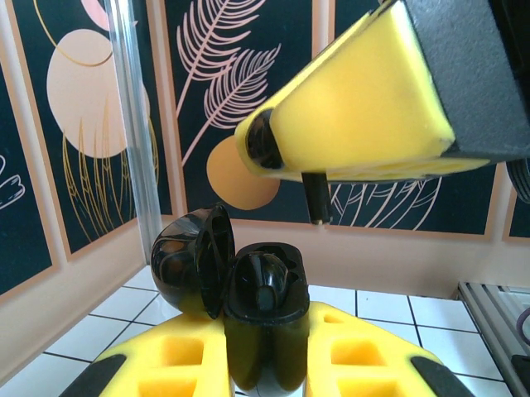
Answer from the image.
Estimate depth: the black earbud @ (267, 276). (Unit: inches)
Around 2.9 in.

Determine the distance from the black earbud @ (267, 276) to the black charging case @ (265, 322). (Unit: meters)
I get 0.010 m.

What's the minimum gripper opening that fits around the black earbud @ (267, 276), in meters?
Roughly 0.013 m.

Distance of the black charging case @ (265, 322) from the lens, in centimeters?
The depth is 6.8 cm.

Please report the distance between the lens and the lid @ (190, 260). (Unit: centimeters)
Close to 7.1 cm.

